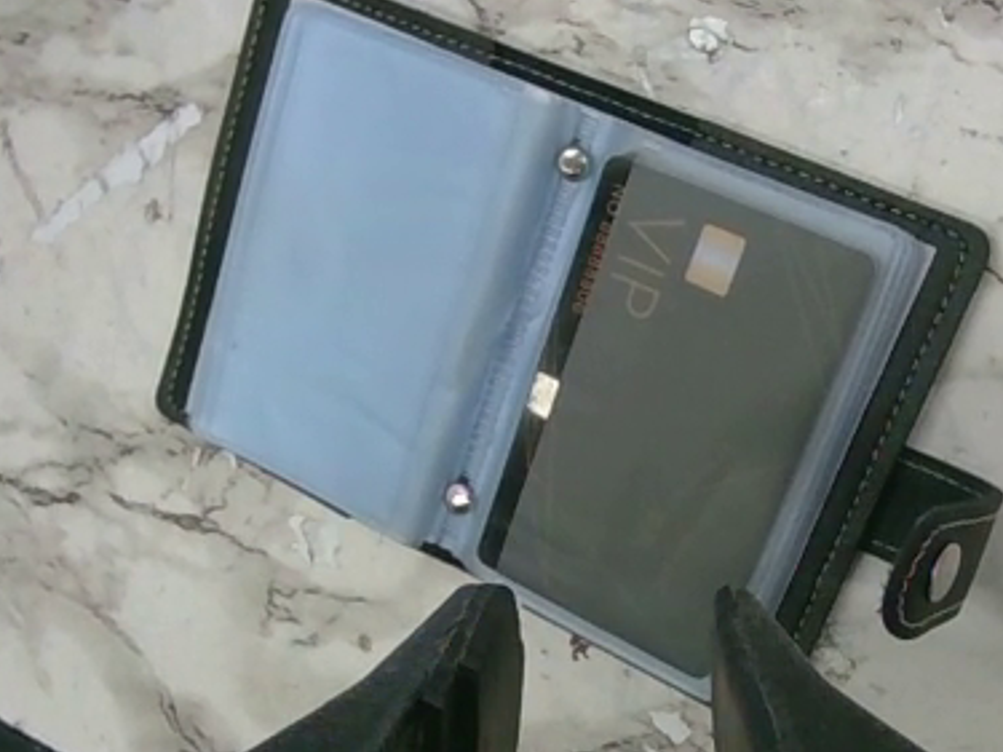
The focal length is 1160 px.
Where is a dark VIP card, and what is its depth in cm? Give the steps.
Pixel: (712, 309)
Opposite edges: (584, 617), (748, 207)
Apparent size = √((748 - 584)² + (617 - 207)²) = 442 px
Real size ≈ 8.4 cm
Depth = focal length · real size / apparent size = 1160 · 8.4 / 442 = 22.0 cm
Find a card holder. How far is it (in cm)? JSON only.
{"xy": [571, 325], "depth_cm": 22.0}
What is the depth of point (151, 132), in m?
0.261
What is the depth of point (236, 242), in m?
0.244
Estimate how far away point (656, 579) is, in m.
0.221
